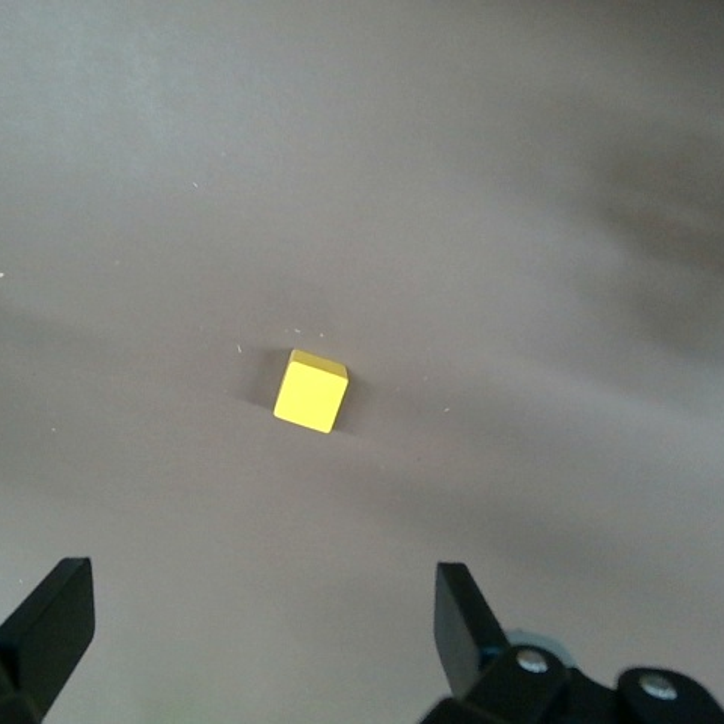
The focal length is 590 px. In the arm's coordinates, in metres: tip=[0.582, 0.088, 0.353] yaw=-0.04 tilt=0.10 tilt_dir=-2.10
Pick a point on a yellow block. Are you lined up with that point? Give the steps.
Yellow block: at (315, 380)
Spot straight below the gripper: (311, 348)
Gap right in the image: about 0.005 m
Gap up in the image: about -0.018 m
Image right, in the arm's axes = (cos(yaw), sin(yaw)) = (cos(-0.04), sin(-0.04)) = (0.999, -0.040)
Image up, in the arm's axes = (-sin(yaw), cos(yaw)) = (0.040, 0.999)
Move = gap right * image right + gap up * image up = 0.005 * (0.999, -0.040) + (-0.018) * (0.040, 0.999) = (0.004, -0.018) m
Target = tip + move = (0.582, 0.088) + (0.004, -0.018) = (0.586, 0.070) m
Length of the move = sqrt(0.004^2 + (-0.018)^2) = 0.018 m
Lined up (within 0.02 m)? 0.018 < 0.02, so yes
